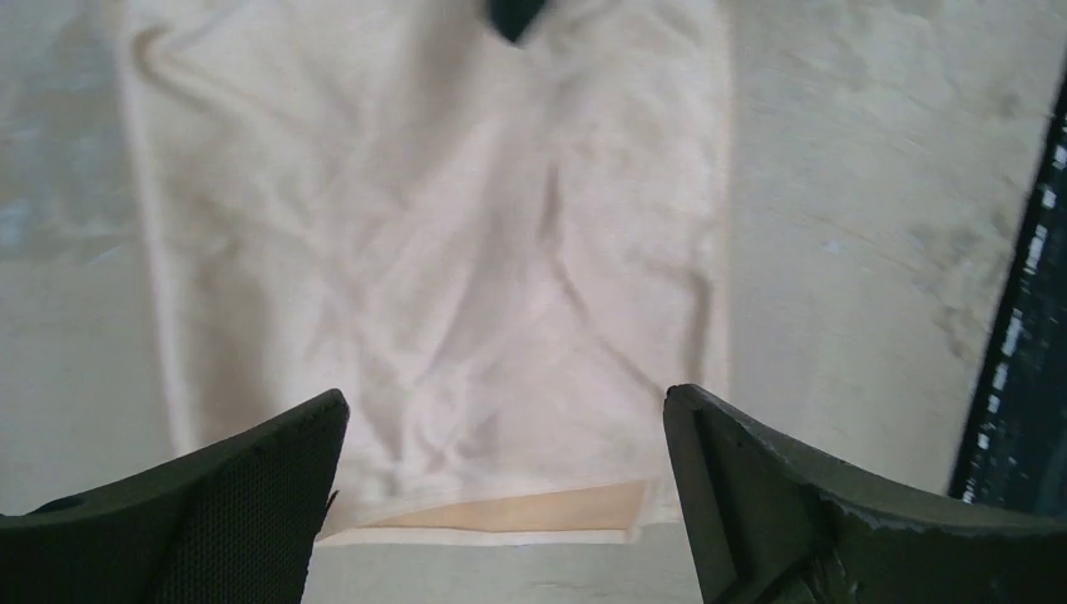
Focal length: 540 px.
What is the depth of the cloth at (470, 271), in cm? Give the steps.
True span ≈ 25.7 cm
Opposite edges: (150, 271), (724, 271)
Span in pixels = 724 − 150 = 574 px
Depth = focal length × true span / span in pixels = 540 × 25.7 / 574 = 24.2 cm
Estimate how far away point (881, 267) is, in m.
0.264
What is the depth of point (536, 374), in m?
0.255
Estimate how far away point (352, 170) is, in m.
0.232
